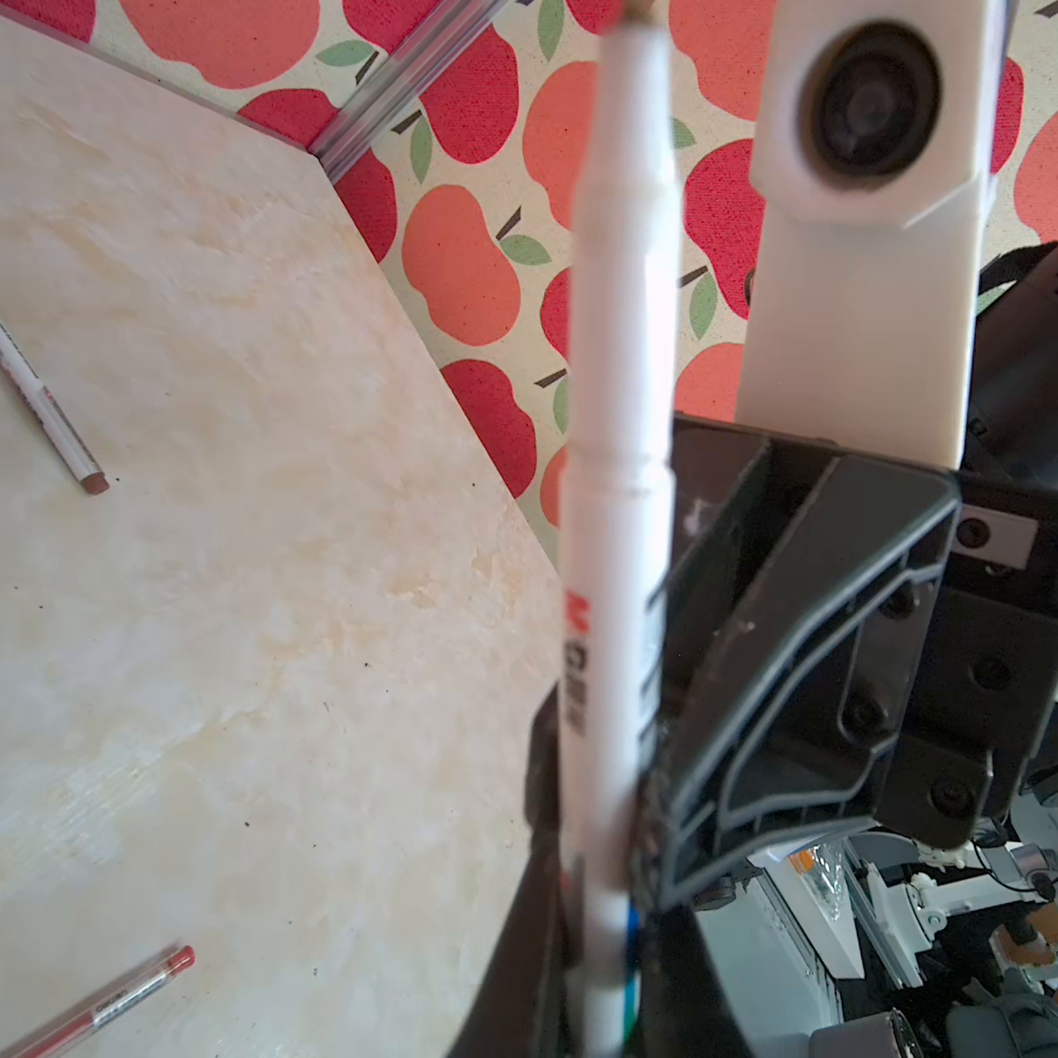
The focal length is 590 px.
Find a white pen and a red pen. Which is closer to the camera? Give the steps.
White pen: pixel (619, 655), depth ≈ 5.9 cm
Red pen: pixel (178, 960), depth ≈ 24.9 cm
Compare the depths: 5.9 < 24.9
Closer: white pen
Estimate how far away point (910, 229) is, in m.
0.108
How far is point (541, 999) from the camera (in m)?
0.062
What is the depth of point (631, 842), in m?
0.066
